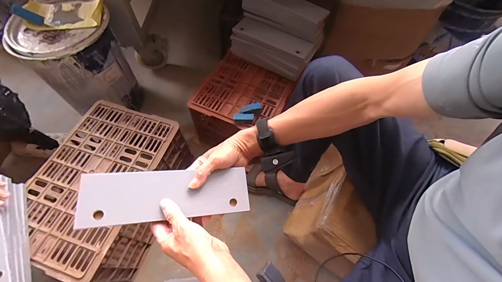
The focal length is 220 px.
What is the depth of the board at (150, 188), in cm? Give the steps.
Edges: (77, 201), (248, 193)
Real size ≈ 29.3 cm
Size in the image = √((248 - 77)² + (201 - 193)²) = 171 px
Depth = focal length · real size / size in the image = 220 · 29.3 / 171 = 37.7 cm
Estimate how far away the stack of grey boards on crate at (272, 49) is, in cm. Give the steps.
Edges: (232, 29), (303, 61)
Real size ≈ 28.5 cm
Size in the image = √((303 - 232)² + (61 - 29)²) = 78 px
Depth = focal length · real size / size in the image = 220 · 28.5 / 78 = 80.4 cm
